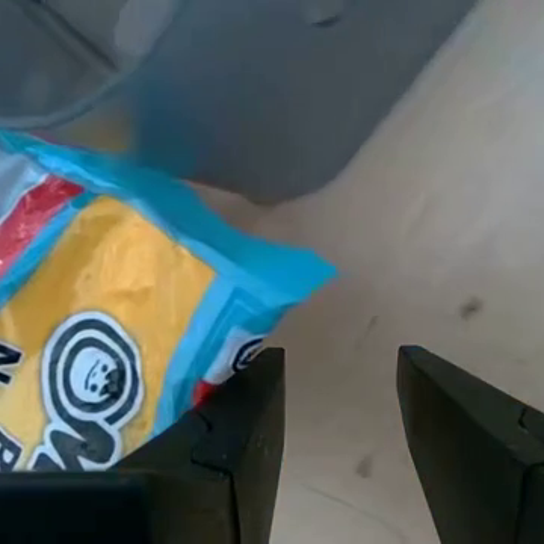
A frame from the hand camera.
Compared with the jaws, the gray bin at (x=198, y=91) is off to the left.
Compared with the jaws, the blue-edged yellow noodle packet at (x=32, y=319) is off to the left.
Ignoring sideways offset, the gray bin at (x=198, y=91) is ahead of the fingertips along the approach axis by 5 centimetres.
